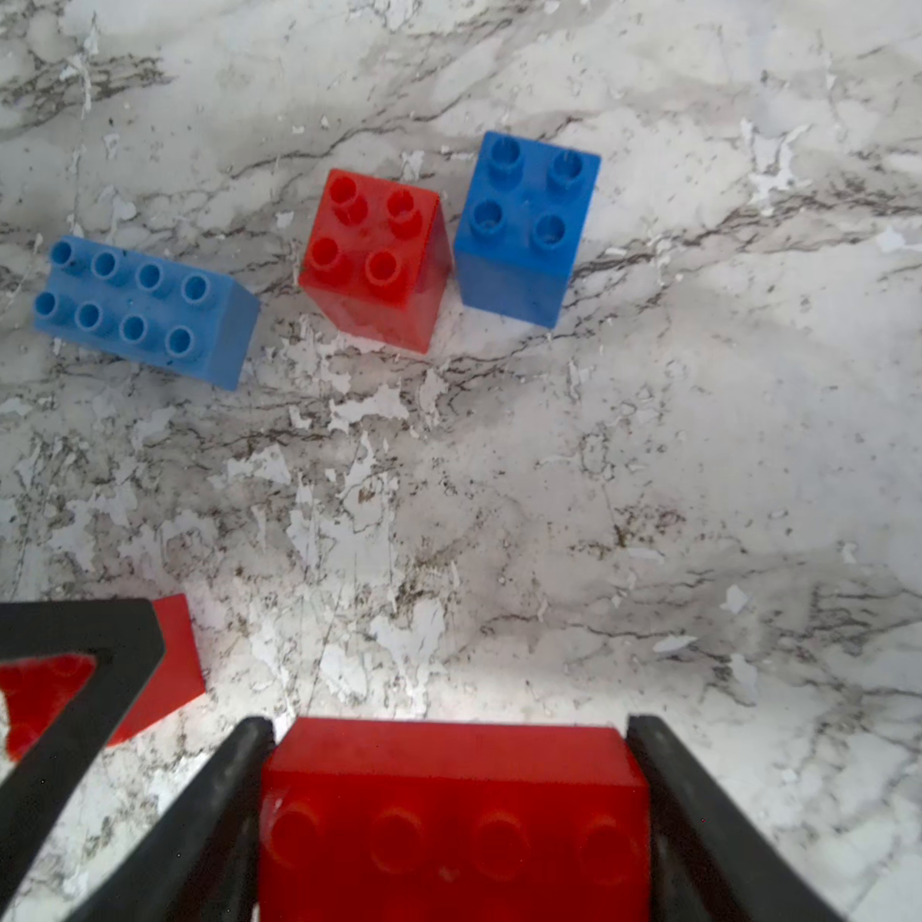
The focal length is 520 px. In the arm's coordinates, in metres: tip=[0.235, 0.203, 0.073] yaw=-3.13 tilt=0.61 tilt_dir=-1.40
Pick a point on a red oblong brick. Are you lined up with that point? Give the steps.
Red oblong brick: at (454, 804)
Going straight down, the gripper lands at: (440, 753)
Offset right in the picture: about 0.005 m
Offset up in the picture: about 0.005 m (as if seen from straight overhead; perspective puts the point's pixel below the landing spot)
Picture right, in the arm's axes = (cos(yaw), sin(yaw)) = (cos(-3.13), sin(-3.13)) = (-1.000, -0.012)
Picture up, in the arm's axes = (-sin(yaw), cos(yaw)) = (0.012, -1.000)
Move = offset right * picture right + offset up * picture up = 0.005 * (-1.000, -0.012) + 0.005 * (0.012, -1.000) = (-0.005, -0.005) m
Target = tip + move = (0.235, 0.203) + (-0.005, -0.005) = (0.230, 0.198) m
Distance to move = sqrt((-0.005)^2 + (-0.005)^2) = 0.007 m
Lined up (within 0.02 m)? 0.007 < 0.02, so yes
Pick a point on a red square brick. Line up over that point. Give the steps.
Red square brick: at (373, 255)
Going straight down, the gripper lands at: (440, 753)
Offset right in the picture: about -0.020 m
Offset up in the picture: about 0.104 m
Picture right, in the arm's axes = (cos(yaw), sin(yaw)) = (cos(-3.13), sin(-3.13)) = (-1.000, -0.012)
Picture up, in the arm's axes = (-sin(yaw), cos(yaw)) = (0.012, -1.000)
Move = offset right * picture right + offset up * picture up = -0.020 * (-1.000, -0.012) + 0.104 * (0.012, -1.000) = (0.021, -0.104) m
Target = tip + move = (0.235, 0.203) + (0.021, -0.104) = (0.256, 0.099) m
Distance to move = sqrt(0.021^2 + (-0.104)^2) = 0.106 m
Already lined up (within 0.02 m)? 0.106 >= 0.02, so no
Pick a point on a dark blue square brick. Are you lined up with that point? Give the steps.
Dark blue square brick: at (527, 224)
Going straight down, the gripper lands at: (440, 753)
Offset right in the picture: about 0.019 m
Offset up in the picture: about 0.112 m
Picture right, in the arm's axes = (cos(yaw), sin(yaw)) = (cos(-3.13), sin(-3.13)) = (-1.000, -0.012)
Picture up, in the arm's axes = (-sin(yaw), cos(yaw)) = (0.012, -1.000)
Move = offset right * picture right + offset up * picture up = 0.019 * (-1.000, -0.012) + 0.112 * (0.012, -1.000) = (-0.018, -0.112) m
Target = tip + move = (0.235, 0.203) + (-0.018, -0.112) = (0.217, 0.091) m
Distance to move = sqrt((-0.018)^2 + (-0.112)^2) = 0.113 m
Lined up (within 0.02 m)? 0.113 >= 0.02, so no
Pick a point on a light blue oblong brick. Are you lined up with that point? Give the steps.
Light blue oblong brick: at (143, 313)
Going straight down, the gripper lands at: (440, 753)
Offset right in the picture: about -0.100 m
Offset up in the picture: about 0.102 m
Picture right, in the arm's axes = (cos(yaw), sin(yaw)) = (cos(-3.13), sin(-3.13)) = (-1.000, -0.012)
Picture up, in the arm's axes = (-sin(yaw), cos(yaw)) = (0.012, -1.000)
Move = offset right * picture right + offset up * picture up = -0.100 * (-1.000, -0.012) + 0.102 * (0.012, -1.000) = (0.101, -0.101) m
Target = tip + move = (0.235, 0.203) + (0.101, -0.101) = (0.336, 0.102) m
Distance to move = sqrt(0.101^2 + (-0.101)^2) = 0.143 m
Lined up (within 0.02 m)? 0.143 >= 0.02, so no
